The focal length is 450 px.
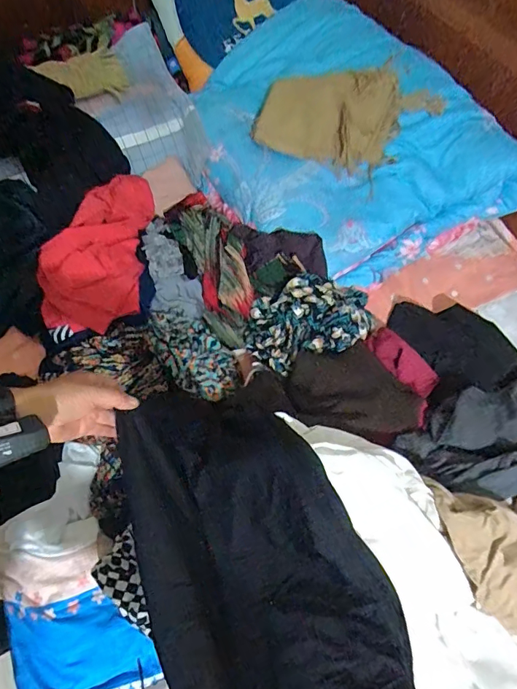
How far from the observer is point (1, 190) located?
837mm

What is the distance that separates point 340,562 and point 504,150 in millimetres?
733

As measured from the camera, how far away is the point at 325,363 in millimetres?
784

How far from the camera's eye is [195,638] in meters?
0.550

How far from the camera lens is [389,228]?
0.870m

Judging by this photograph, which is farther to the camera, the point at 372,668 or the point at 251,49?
the point at 251,49

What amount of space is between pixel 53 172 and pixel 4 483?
0.671 meters

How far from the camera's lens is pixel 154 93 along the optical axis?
0.890 metres

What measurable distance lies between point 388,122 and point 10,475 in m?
0.906

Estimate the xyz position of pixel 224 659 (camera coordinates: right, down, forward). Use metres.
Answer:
(-0.045, 0.394, 0.532)

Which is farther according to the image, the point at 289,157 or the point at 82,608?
the point at 289,157

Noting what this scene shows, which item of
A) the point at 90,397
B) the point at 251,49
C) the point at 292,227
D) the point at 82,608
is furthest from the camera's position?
the point at 251,49

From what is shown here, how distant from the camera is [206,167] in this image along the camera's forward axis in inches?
37.07

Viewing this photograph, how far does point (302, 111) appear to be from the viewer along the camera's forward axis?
86.2 centimetres

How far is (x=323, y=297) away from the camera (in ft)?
2.686

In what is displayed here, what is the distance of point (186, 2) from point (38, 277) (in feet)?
2.058

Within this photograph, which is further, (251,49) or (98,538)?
(251,49)

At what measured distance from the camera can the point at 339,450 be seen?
0.603 m

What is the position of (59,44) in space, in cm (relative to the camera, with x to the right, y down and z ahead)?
(-43.1, -63.7, 93.6)

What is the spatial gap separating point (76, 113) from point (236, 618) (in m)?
0.941

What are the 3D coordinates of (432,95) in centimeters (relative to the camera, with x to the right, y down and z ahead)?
(30.0, -44.3, 88.3)

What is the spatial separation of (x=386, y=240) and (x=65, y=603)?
0.821 meters

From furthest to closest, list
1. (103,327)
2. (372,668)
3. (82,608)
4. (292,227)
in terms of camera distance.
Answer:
(292,227) → (103,327) → (82,608) → (372,668)
